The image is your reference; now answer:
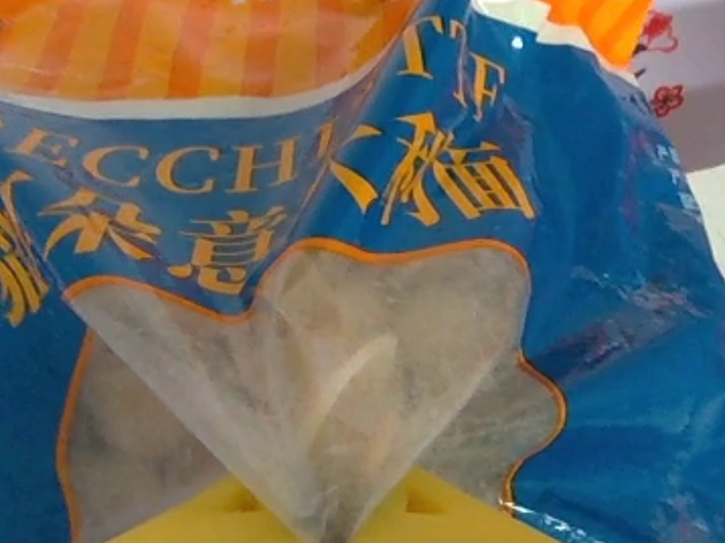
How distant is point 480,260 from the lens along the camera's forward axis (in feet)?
0.359

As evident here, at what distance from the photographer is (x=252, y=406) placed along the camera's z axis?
85mm

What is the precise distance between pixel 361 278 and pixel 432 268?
0.44 inches

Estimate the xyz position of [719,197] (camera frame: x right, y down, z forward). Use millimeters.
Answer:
(112, -23, 253)

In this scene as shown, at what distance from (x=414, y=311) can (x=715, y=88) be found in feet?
1.263

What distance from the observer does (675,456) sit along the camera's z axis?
4.75 inches

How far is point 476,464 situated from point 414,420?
24 mm

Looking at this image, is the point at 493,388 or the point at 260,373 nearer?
the point at 260,373

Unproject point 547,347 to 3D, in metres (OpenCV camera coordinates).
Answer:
(0.027, 0.011, 0.117)

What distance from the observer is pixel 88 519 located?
10.5 cm

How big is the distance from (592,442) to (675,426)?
0.049 feet

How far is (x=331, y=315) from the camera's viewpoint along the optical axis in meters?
0.094

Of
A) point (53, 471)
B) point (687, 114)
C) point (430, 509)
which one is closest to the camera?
point (430, 509)

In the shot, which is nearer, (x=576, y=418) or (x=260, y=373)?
(x=260, y=373)

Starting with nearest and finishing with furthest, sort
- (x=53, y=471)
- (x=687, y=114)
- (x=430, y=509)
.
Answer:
(x=430, y=509), (x=53, y=471), (x=687, y=114)

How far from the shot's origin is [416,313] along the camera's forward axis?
0.099 meters

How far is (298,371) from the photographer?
87 millimetres

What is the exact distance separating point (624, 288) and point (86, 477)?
85 millimetres

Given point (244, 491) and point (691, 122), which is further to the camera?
point (691, 122)

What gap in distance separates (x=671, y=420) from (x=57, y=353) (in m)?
0.089

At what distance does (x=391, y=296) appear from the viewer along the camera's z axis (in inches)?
3.91

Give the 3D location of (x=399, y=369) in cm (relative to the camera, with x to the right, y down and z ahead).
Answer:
(0.4, 1.1, 9.3)

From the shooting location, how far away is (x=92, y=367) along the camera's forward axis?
10.6cm
